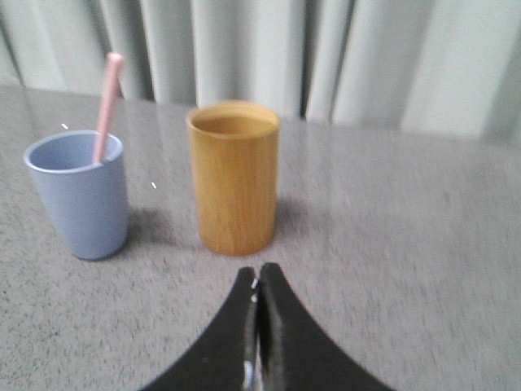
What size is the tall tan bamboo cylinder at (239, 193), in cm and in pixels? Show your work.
True span ~ 14.8 cm
Edge pixels: (230, 101), (246, 254)
Span in the image = sqrt((246 - 230)**2 + (254 - 101)**2) = 154 px
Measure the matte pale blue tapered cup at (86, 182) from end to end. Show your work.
True span ~ 12.0 cm
Edge pixels: (65, 133), (116, 251)
Span in the image = sqrt((116 - 65)**2 + (251 - 133)**2) = 129 px
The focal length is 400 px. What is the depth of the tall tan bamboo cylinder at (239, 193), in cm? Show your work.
Distance from the camera = focal length * true span / span in the image = 400 * 14.8 / 154 = 38.4 cm
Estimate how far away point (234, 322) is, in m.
0.082
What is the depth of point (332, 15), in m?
0.597
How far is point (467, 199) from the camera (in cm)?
49.5
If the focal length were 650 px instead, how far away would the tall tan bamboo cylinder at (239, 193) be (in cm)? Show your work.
Distance from the camera = focal length * true span / span in the image = 650 * 14.8 / 154 = 62.5 cm
